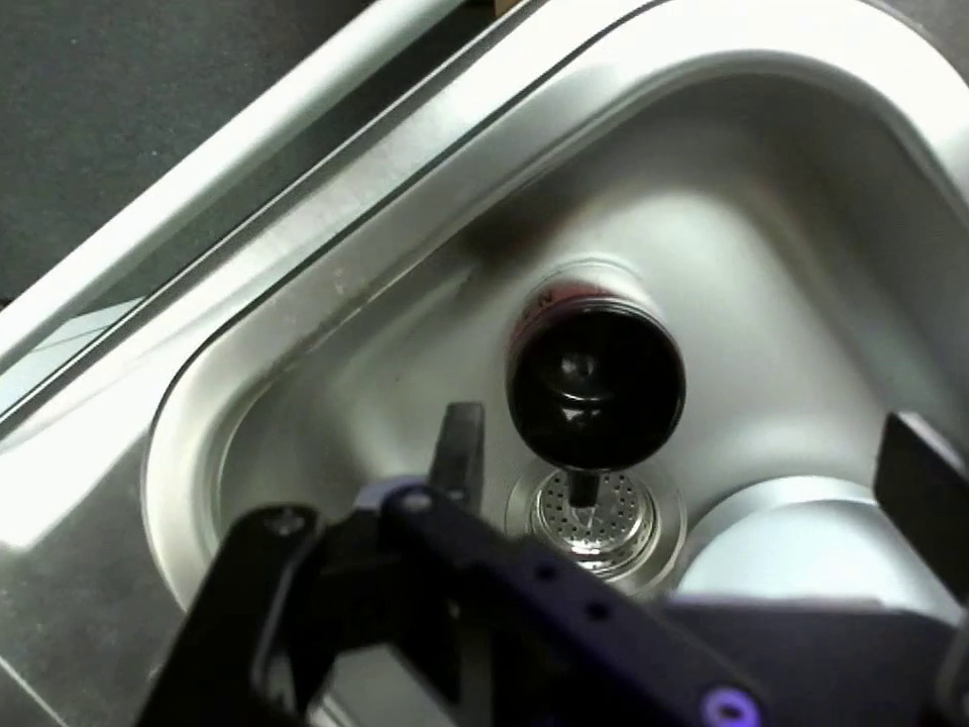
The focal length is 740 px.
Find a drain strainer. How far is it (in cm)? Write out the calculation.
Location: (605, 531)
Edge pixels: (545, 479), (645, 547)
Apparent size = sqrt((645 - 545)**2 + (547 - 479)**2) = 121 px
True size ~ 8.1 cm
Depth = focal length * true size / apparent size = 740 * 8.1 / 121 = 49.5 cm
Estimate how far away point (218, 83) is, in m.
1.172
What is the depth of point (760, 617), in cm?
9.4
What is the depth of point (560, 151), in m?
0.297
